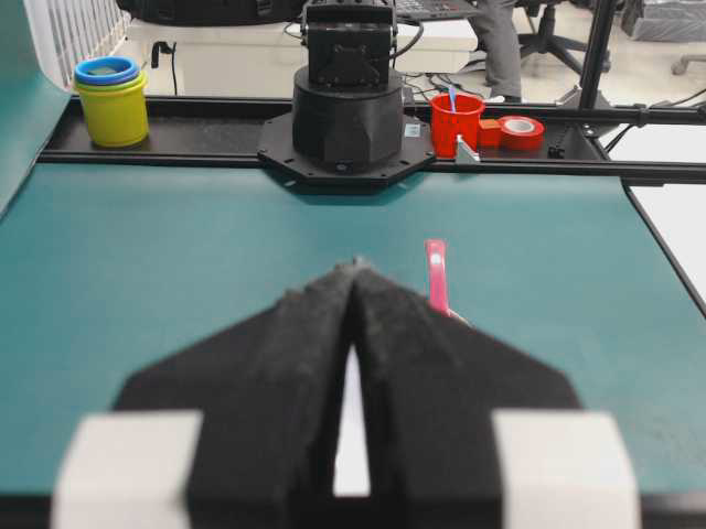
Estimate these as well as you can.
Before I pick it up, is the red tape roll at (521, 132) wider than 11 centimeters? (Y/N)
N
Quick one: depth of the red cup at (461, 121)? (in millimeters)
781 millimeters
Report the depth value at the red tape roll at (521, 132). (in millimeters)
809 millimeters
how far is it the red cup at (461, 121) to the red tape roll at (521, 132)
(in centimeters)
7.9 centimeters
